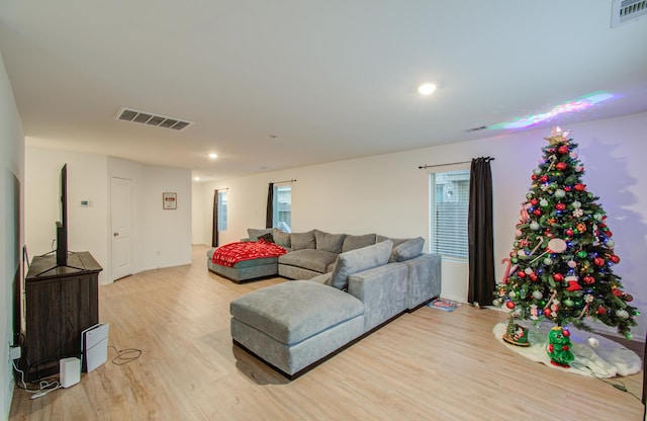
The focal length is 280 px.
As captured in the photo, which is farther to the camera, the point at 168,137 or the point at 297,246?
the point at 297,246

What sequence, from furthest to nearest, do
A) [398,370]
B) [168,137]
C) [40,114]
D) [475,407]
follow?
[168,137] → [40,114] → [398,370] → [475,407]

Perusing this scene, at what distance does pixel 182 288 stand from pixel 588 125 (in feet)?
21.0

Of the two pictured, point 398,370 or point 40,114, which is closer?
point 398,370

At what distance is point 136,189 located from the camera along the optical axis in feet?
20.6

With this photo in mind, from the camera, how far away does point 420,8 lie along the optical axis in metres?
1.43

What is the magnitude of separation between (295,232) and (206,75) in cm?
529

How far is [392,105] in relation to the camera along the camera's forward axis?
2785 millimetres

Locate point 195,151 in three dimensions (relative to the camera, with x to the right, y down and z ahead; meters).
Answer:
(-2.25, -1.04, 4.93)

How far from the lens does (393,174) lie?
16.9 feet

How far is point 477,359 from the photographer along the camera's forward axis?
8.84 feet

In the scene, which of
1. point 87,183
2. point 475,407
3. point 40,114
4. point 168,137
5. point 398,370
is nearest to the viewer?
point 475,407

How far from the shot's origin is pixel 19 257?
2705 millimetres

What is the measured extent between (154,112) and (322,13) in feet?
7.75

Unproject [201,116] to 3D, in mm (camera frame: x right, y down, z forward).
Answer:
(-1350, -1037, 3109)

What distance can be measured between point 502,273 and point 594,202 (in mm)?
1398

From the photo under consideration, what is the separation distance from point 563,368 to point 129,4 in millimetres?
4148

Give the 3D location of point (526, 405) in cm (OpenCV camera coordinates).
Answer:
(150, 144, 208)

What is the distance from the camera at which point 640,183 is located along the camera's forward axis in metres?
3.06

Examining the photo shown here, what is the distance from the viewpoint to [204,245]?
1071 cm

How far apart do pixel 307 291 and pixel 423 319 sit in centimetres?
176

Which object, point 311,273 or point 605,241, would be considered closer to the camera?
point 605,241

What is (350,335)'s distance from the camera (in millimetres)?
2889
